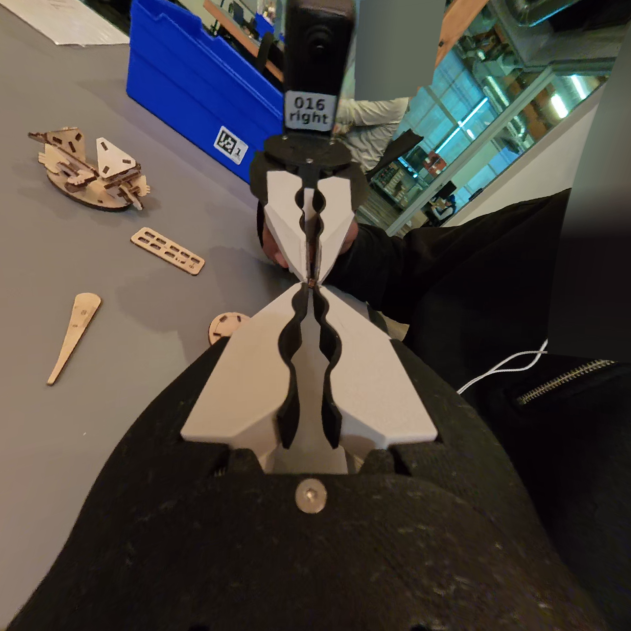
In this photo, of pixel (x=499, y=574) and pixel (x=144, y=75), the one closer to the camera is pixel (x=499, y=574).
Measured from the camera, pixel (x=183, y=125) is 36.0 cm away.
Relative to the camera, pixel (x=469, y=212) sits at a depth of 279.3 cm.
